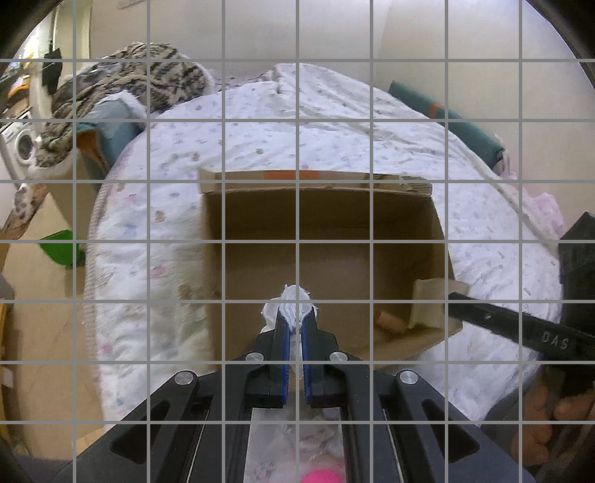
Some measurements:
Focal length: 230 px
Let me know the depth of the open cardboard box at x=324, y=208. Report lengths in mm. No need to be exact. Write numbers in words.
Two hundred sixty-five millimetres
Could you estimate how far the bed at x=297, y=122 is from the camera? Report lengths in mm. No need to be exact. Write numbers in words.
Seven hundred two millimetres
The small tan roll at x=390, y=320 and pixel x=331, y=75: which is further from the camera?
Pixel x=331, y=75
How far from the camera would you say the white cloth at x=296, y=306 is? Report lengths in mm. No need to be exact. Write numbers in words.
One hundred fifteen millimetres
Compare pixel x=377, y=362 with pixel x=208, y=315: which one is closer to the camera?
Pixel x=208, y=315
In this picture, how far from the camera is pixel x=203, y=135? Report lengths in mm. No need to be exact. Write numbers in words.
Five hundred twenty-six millimetres
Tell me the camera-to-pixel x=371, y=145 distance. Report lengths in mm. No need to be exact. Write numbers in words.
Seven hundred two millimetres
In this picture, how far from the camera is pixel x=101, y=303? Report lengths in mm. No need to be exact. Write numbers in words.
Two hundred thirty-three millimetres
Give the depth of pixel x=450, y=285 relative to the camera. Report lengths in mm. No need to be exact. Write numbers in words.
One hundred fifty-seven millimetres
